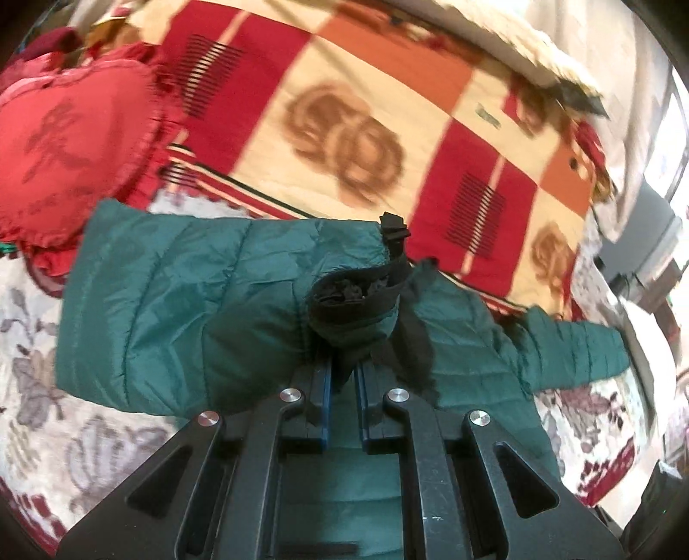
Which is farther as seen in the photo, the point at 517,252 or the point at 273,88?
the point at 517,252

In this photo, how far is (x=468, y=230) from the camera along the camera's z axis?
42.6 centimetres

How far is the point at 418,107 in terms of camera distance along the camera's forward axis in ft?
1.13

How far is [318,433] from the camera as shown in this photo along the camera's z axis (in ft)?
0.22

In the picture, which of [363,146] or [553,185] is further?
[553,185]

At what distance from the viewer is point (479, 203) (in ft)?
1.38

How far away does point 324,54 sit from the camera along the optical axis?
0.29m

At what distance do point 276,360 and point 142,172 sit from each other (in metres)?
0.36

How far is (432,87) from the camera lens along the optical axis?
12.89 inches

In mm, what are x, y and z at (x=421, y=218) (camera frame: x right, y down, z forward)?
(127, -102, 400)

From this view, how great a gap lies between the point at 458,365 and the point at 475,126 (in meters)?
0.39

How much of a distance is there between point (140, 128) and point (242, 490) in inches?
17.33

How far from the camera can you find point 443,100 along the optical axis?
1.115 feet

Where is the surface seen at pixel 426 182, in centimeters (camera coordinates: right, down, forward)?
(13.7, -16.1, 39.0)

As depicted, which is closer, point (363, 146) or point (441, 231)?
point (363, 146)

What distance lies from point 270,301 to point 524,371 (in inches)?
14.86

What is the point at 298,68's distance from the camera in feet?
0.97
